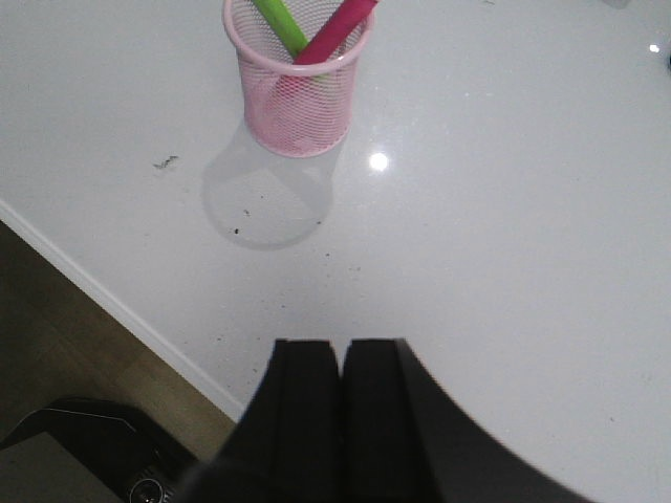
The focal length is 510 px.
**Question:** Of the surface at (244, 143) and the surface at (522, 392), which one is farther from the camera? Format: JSON
**Answer:** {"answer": "surface at (244, 143)"}

**Question:** Distance between the surface at (244, 143) and the surface at (560, 51) please
Measure in inches. Format: JSON
**Answer:** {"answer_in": 11.2}

**Question:** Which is closer to where the photo was taken from, the surface at (560, 51) or the surface at (288, 263)? Format: JSON
**Answer:** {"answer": "surface at (288, 263)"}

